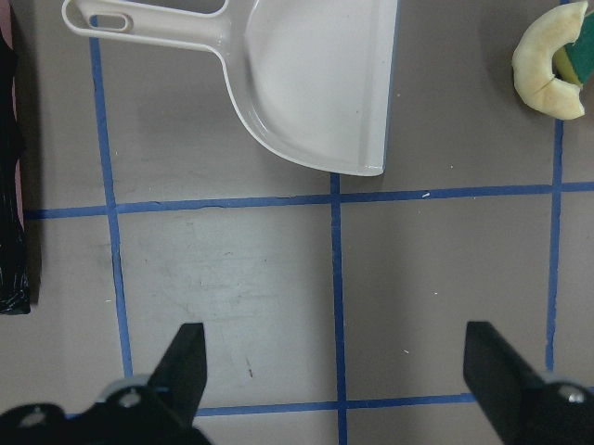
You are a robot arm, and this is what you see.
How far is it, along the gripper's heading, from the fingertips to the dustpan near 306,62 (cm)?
About 31.4 cm, forward only.
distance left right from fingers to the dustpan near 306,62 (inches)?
0.6 in left, approximately.
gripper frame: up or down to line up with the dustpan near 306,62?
Shift up.
